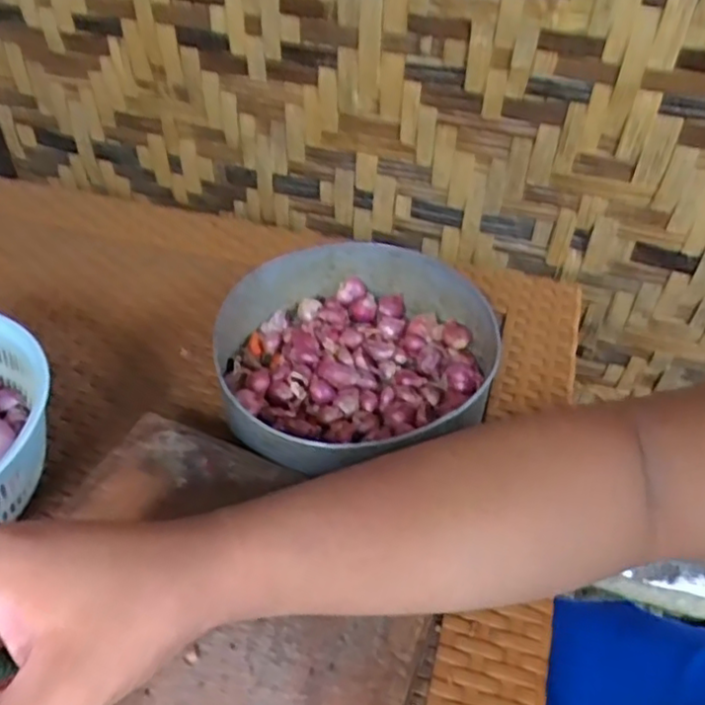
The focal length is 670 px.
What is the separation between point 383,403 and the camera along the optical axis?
1.614ft

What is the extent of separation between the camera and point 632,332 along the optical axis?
0.773 meters

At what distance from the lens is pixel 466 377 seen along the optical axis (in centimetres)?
49.2

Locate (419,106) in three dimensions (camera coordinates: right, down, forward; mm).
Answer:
(68, -251, 685)

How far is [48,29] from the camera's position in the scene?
29.99 inches

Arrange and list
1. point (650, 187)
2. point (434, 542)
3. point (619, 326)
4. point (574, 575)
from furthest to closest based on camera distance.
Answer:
1. point (619, 326)
2. point (650, 187)
3. point (574, 575)
4. point (434, 542)

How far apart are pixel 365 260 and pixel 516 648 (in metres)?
0.304

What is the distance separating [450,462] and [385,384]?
174 mm

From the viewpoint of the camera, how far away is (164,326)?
0.568 m

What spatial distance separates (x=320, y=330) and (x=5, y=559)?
1.050ft

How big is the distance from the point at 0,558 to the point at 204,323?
0.338m

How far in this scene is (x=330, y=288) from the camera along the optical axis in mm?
565

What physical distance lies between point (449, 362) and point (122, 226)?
36.0 centimetres

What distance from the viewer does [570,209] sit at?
0.701 metres

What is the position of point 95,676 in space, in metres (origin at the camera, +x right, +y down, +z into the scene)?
(-0.092, 0.116, 0.239)

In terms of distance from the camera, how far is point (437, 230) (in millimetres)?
768

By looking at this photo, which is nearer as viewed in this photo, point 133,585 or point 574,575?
point 133,585

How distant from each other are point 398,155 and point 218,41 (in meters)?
0.221

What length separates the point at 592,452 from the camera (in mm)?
359

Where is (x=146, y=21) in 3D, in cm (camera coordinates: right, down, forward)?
(-21.8, -35.1, 71.2)

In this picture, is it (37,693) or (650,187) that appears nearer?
(37,693)

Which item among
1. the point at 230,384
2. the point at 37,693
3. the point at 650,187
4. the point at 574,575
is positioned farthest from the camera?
the point at 650,187

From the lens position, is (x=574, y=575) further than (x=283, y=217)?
No
